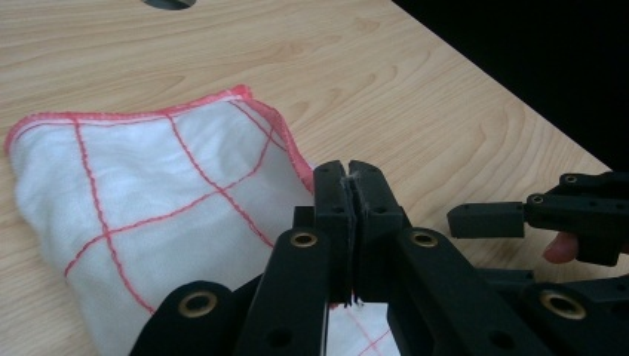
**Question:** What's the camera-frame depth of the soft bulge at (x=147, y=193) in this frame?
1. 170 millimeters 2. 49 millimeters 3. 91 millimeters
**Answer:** 1

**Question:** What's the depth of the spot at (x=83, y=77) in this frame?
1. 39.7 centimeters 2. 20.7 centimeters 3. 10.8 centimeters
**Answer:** 2

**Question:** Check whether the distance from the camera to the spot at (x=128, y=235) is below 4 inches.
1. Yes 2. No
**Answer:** 2

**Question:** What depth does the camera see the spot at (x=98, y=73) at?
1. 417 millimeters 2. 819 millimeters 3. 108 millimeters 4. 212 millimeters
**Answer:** 4

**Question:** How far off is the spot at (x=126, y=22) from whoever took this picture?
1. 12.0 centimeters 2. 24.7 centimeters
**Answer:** 2

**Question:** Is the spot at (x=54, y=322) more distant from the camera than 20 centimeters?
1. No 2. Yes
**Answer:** 1

